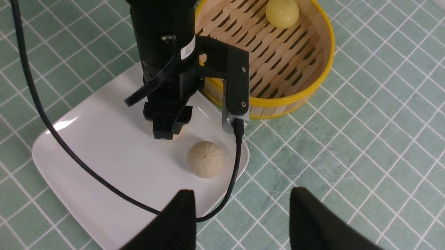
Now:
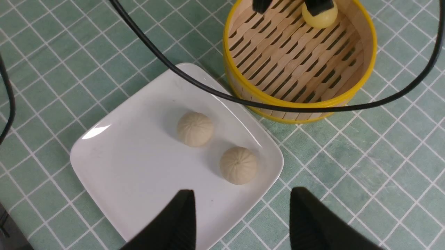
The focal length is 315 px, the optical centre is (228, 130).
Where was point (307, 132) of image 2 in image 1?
[271, 127]
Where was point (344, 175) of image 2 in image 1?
[306, 167]
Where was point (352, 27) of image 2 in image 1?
[312, 28]
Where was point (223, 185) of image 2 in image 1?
[190, 179]
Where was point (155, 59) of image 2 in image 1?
[120, 55]
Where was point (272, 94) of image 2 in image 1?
hidden
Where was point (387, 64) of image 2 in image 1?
[345, 64]
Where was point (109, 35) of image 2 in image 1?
[73, 30]
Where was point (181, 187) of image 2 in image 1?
[148, 182]
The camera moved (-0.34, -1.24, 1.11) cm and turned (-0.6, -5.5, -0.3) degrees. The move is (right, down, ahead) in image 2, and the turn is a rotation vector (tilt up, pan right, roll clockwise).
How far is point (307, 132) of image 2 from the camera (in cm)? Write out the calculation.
In image 1: (271, 127)
Lens distortion: small
With the camera's turn undone = (271, 127) rotated by (0.6, 5.5, 0.3) degrees = (302, 124)
Parallax in y = 124 - 132 = -8 px, too small to triangulate
Depth by eye ~ 48.5 cm
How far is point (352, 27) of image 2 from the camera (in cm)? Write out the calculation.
In image 1: (312, 28)
Lens distortion: small
With the camera's turn undone = (312, 28) rotated by (0.6, 5.5, 0.3) degrees = (346, 22)
Parallax in x = 346 - 352 = -6 px, too small to triangulate
Depth by eye ~ 50.6 cm
